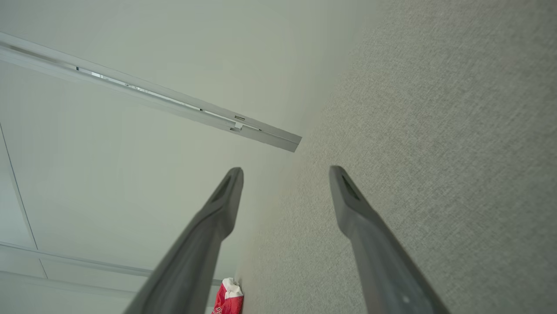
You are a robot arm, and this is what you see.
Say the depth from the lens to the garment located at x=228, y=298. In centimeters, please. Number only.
49.4
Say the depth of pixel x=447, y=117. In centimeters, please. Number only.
15.9
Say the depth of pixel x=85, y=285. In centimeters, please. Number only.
109.9
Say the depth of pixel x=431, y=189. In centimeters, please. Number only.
15.6
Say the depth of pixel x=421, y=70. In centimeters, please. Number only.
19.4
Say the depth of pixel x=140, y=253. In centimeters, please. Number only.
107.1
